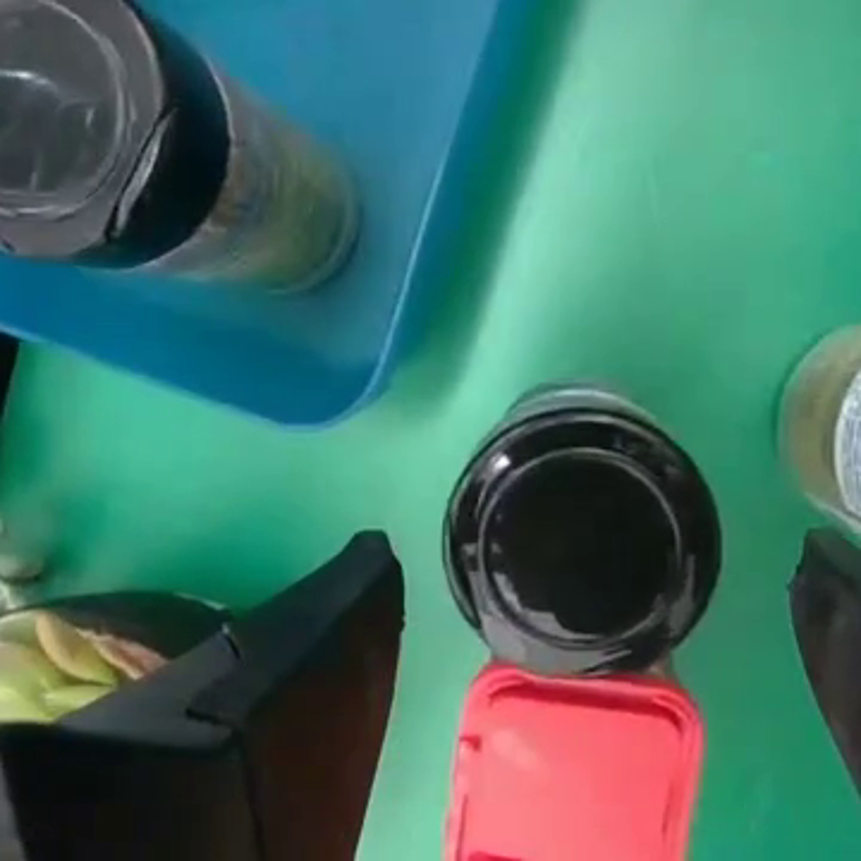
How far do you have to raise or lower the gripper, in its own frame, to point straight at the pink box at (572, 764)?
Shift 6 cm down.
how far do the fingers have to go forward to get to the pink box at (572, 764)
I'd say 2 cm.
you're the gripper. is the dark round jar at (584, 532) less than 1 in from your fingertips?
Yep
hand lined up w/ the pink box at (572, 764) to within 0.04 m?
Nope
